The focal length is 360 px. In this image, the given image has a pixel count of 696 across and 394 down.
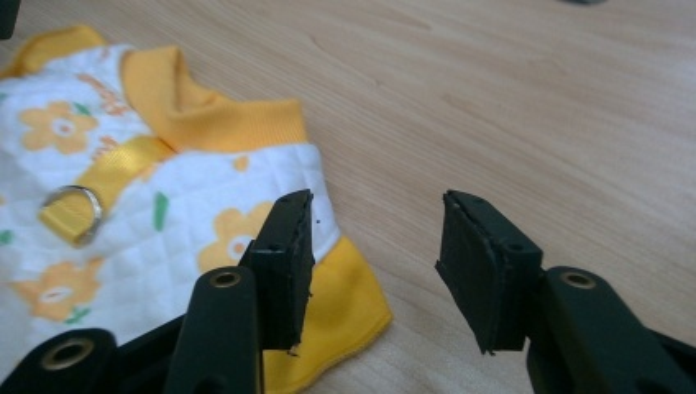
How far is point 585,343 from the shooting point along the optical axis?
5.2 centimetres

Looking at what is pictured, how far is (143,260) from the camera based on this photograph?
0.130m

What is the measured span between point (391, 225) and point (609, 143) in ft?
0.387

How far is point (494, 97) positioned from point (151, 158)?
0.170 m

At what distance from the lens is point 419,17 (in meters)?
0.231

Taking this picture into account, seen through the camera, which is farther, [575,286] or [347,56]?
[347,56]

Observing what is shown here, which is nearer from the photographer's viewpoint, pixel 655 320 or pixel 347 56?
pixel 655 320

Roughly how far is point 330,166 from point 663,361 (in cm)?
13.2

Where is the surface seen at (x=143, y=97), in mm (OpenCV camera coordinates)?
(-94, -46, 164)

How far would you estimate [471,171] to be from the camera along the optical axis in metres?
0.163

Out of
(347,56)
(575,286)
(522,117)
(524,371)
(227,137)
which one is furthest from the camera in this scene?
(347,56)

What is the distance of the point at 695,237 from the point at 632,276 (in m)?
0.036

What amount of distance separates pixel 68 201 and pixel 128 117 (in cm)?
4.4

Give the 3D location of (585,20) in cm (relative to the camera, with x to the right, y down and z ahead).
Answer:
(15.4, -11.4, 22.9)

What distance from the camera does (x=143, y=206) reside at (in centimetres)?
13.9

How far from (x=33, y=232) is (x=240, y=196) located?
78 millimetres

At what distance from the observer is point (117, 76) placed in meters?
0.168

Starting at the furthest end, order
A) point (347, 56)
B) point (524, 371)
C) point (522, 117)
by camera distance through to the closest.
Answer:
point (347, 56), point (522, 117), point (524, 371)

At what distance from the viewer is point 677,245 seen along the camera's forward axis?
5.61 inches

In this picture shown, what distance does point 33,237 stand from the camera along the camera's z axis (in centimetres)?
13.2

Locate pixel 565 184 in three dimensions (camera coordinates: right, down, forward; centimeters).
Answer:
(9.8, -0.5, 15.9)

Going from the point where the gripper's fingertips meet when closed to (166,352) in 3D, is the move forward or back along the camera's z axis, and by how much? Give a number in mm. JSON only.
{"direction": "back", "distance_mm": 51}

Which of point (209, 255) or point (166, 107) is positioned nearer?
point (209, 255)

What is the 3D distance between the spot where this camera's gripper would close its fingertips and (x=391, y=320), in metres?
0.041

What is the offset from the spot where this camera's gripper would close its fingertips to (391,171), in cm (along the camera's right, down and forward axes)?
(1.1, -1.8, 5.1)

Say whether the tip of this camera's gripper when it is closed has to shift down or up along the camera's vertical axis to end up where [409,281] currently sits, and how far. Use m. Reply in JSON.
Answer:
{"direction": "down", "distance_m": 0.026}

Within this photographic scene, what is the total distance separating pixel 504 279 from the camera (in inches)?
2.77
